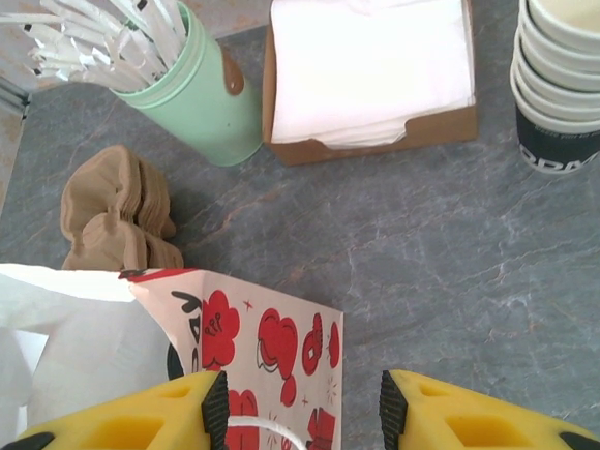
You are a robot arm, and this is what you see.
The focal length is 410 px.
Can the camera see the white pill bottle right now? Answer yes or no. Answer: no
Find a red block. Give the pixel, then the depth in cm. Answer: I don't see the red block anywhere in the frame.
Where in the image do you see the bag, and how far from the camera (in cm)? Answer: column 268, row 345, 25.7 centimetres
